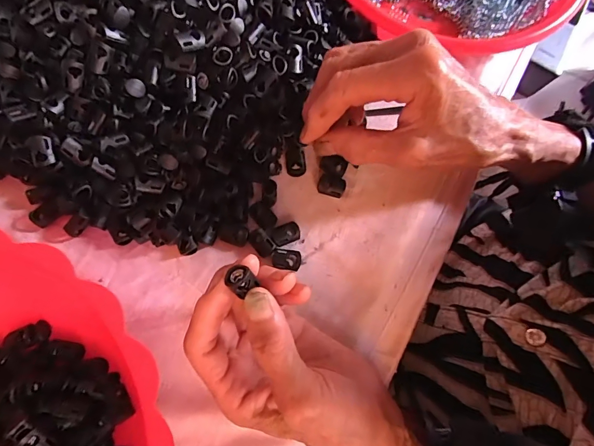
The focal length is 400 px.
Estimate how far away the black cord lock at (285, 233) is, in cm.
27.9
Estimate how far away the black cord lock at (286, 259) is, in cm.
27.6
